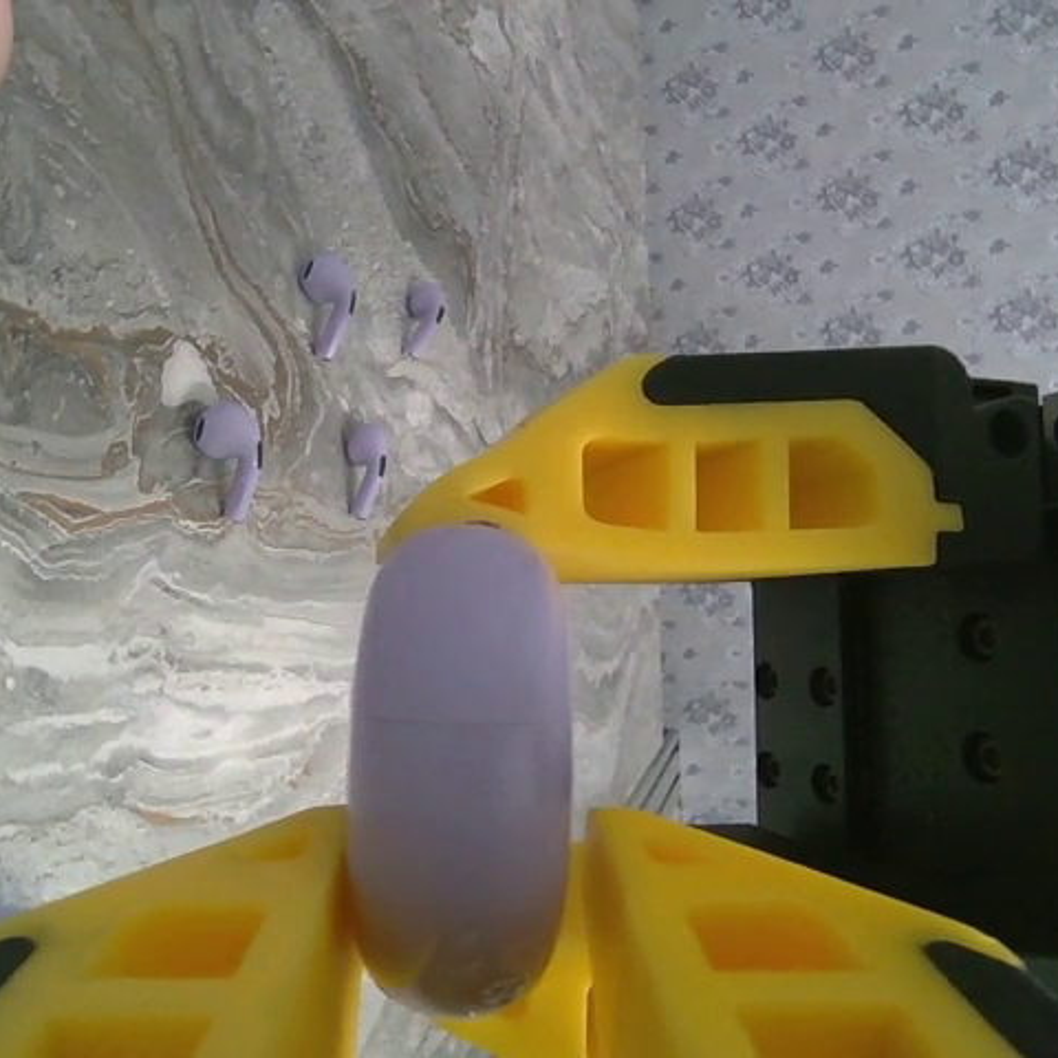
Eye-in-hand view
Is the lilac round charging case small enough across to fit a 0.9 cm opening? Nope
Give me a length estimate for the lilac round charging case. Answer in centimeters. 4.4 cm
